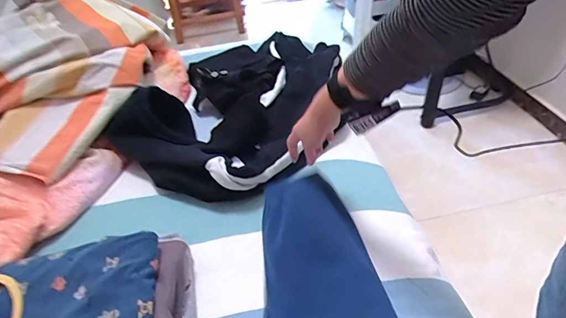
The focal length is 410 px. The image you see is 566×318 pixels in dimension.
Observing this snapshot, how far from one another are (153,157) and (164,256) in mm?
302

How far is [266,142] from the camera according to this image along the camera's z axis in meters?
0.90

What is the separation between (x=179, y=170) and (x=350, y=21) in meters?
1.82

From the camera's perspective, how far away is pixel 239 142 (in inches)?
35.08

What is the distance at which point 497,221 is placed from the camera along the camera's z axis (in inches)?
54.42

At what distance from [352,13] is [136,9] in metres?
1.40

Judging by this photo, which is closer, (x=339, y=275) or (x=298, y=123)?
(x=339, y=275)

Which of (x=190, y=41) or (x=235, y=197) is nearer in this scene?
(x=235, y=197)

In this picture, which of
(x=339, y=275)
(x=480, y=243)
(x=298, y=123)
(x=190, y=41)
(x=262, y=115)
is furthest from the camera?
(x=190, y=41)

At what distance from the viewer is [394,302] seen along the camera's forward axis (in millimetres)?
636

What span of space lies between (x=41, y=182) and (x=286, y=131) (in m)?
0.50

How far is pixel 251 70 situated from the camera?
1033 millimetres

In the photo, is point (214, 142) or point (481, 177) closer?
point (214, 142)

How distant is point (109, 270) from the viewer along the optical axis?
57.1 centimetres

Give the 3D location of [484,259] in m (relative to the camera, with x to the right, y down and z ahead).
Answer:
(0.626, 0.313, 1.267)

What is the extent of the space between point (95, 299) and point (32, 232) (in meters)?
0.27

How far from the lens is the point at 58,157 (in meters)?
0.82

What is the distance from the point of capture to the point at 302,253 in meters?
0.63

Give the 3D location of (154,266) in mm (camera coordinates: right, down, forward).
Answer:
(-185, 154, 586)

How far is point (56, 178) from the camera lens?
798mm

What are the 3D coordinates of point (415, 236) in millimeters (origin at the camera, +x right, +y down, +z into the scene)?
(252, 146, 774)

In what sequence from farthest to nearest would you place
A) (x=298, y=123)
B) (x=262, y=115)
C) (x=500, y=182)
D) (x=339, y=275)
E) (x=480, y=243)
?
(x=500, y=182)
(x=480, y=243)
(x=262, y=115)
(x=298, y=123)
(x=339, y=275)

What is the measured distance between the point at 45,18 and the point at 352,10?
1703 millimetres
